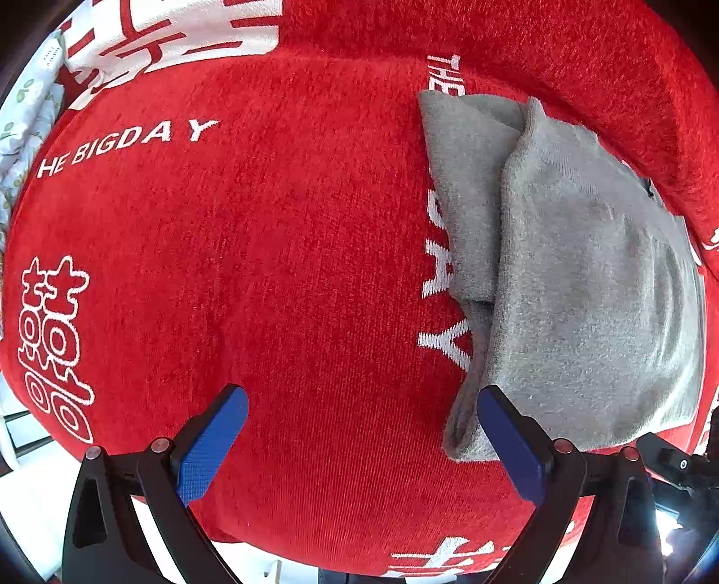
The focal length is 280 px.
**Question:** Estimate depth: pixel column 338, row 417. I need it in centimetres. Roughly is fine. Return JSON.
**Answer:** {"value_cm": 15}

**Question:** How far does pixel column 564, row 247 lie from the point of view of this shot? I need it in centimetres. Roughly is fine. Return JSON.
**Answer:** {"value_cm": 15}

**Question:** dist pixel column 450, row 362 to pixel column 338, row 417? I need it in centimetres. Roughly is fine. Return JSON.
**Answer:** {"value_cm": 7}

